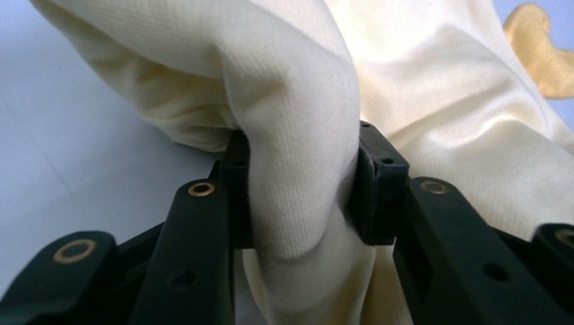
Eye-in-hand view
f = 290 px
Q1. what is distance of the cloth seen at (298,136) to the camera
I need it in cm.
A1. 7.2 cm.

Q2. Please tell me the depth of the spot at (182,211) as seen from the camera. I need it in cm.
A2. 7.2 cm.

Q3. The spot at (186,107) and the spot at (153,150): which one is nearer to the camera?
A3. The spot at (186,107).

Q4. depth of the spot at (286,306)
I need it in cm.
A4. 8.4 cm.

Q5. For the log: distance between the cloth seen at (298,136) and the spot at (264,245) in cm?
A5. 3.2 cm.

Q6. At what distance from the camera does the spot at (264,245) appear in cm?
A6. 8.0 cm.

